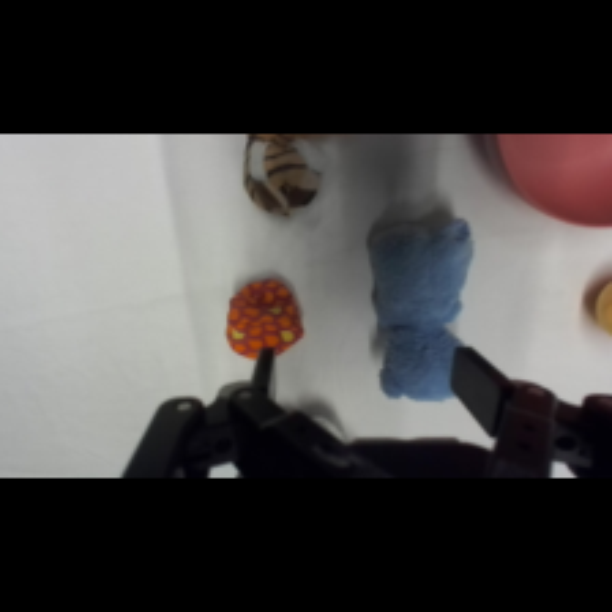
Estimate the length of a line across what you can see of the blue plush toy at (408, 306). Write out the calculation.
Physical size ≈ 6.7 cm
Edges: (375, 306), (460, 306)
Size in pixels = 460 - 375 = 85 px
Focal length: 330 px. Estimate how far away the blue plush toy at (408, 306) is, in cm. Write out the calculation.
Distance from the camera = focal length × physical size / size in pixels = 330 × 6.7 / 85 = 26.0 cm
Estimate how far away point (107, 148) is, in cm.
27.9
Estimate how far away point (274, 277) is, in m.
0.311
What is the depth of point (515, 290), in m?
0.308
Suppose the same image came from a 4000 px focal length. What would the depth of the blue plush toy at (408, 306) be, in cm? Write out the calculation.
Distance from the camera = focal length × physical size / size in pixels = 4000 × 6.7 / 85 = 315.3 cm
